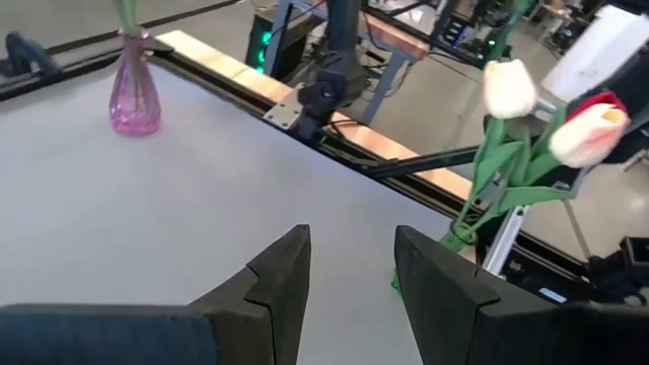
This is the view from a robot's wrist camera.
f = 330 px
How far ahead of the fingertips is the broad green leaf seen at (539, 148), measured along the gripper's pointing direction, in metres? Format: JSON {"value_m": 0.169}
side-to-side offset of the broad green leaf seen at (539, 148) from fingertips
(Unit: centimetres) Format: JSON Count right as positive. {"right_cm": 16.6}
